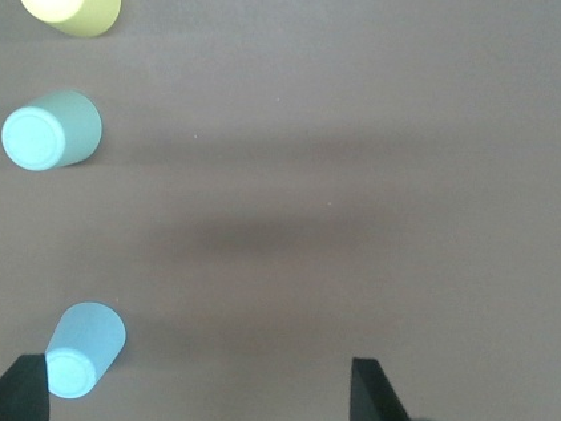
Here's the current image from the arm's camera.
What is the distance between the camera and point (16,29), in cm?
47.6
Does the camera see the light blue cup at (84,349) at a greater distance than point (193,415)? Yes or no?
no
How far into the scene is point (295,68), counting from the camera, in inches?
19.8
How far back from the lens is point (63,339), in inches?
19.8
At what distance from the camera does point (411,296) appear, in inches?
22.8
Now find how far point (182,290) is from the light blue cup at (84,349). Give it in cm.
11.9
